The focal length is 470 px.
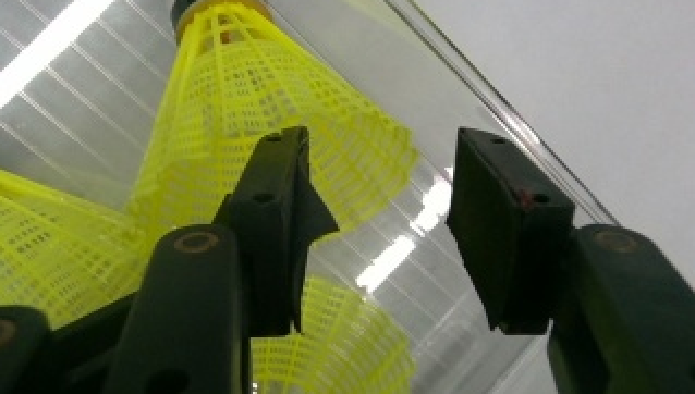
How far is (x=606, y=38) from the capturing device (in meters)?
0.173

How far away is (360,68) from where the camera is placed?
0.156 metres

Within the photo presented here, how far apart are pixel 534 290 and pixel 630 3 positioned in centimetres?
14.5

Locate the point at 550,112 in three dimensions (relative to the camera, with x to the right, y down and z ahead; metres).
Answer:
(0.074, -0.031, 0.172)

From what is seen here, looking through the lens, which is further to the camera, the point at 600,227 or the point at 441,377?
the point at 441,377

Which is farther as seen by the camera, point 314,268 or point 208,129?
point 314,268

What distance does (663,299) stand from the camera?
0.210 ft

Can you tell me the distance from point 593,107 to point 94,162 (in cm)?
17.4

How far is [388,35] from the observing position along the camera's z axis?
157mm

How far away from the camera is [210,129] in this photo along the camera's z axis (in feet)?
0.370

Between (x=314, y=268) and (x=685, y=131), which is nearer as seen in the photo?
(x=314, y=268)

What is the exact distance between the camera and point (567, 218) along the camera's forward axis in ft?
0.258

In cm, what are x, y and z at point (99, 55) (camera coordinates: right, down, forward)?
(-7.4, -4.2, 14.1)

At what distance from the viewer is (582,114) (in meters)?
0.174

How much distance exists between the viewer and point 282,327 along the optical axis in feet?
0.271

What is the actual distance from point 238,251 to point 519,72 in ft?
0.434

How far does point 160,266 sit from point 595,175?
165mm

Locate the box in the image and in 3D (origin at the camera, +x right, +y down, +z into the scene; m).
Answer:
(462, 90), at (0.040, -0.037, 0.164)
